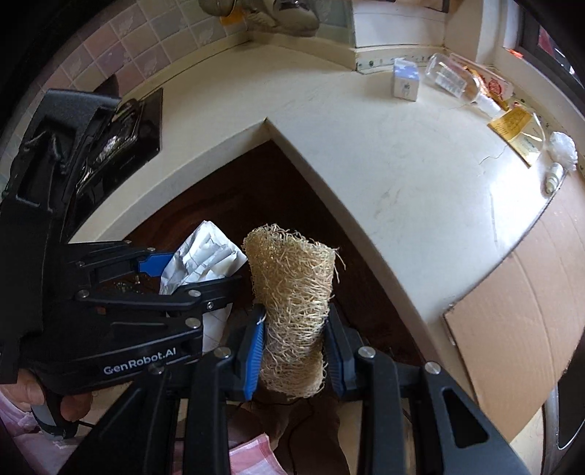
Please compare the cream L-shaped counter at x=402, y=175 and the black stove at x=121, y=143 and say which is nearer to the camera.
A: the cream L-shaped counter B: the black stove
A
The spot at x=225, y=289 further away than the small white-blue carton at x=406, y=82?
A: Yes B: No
B
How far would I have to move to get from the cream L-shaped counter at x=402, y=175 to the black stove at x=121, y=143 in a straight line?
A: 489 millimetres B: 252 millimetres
A
